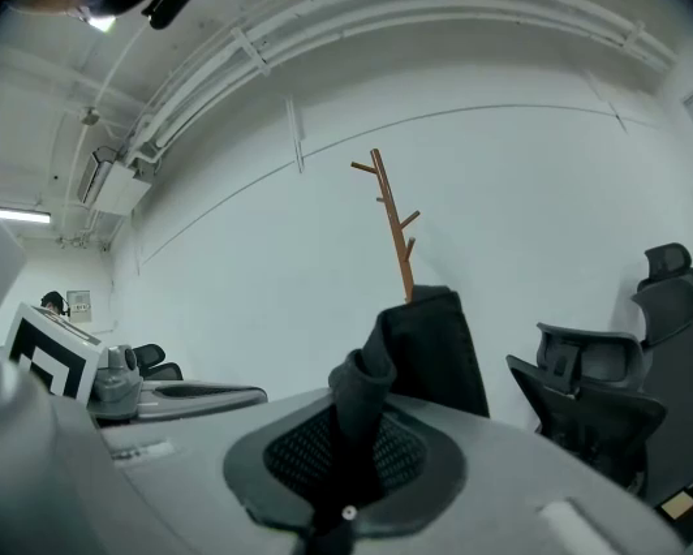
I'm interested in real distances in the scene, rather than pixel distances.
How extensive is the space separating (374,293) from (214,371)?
137.0 centimetres

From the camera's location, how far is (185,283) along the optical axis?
4.566 feet

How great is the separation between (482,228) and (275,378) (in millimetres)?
1409

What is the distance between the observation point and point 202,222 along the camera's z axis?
4.412 ft

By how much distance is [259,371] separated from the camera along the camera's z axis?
3.732ft

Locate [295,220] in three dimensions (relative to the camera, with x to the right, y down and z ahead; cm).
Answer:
(-29.2, -32.3, 108.5)

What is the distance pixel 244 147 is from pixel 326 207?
0.914 metres

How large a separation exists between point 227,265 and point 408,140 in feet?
4.423

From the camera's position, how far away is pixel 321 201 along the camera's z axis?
1.039 metres

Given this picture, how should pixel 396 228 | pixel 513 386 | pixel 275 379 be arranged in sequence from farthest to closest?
pixel 275 379 → pixel 513 386 → pixel 396 228

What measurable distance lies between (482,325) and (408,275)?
21.22 inches

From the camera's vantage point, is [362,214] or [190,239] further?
[190,239]

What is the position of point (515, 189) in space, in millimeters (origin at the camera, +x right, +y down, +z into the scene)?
(817, -441, 741)

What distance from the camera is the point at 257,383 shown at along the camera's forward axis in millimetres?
1143

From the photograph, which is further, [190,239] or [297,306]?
[190,239]

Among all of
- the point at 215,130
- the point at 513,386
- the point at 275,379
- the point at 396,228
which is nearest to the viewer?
the point at 396,228

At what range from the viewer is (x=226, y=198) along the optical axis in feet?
4.167

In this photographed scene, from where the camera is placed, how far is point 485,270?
0.788 meters

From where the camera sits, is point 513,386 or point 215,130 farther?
point 215,130

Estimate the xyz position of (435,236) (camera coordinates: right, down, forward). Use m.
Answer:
(0.415, -0.195, 0.863)

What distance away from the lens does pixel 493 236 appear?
778mm

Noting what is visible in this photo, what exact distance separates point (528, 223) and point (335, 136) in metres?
1.129

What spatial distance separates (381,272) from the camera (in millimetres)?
937
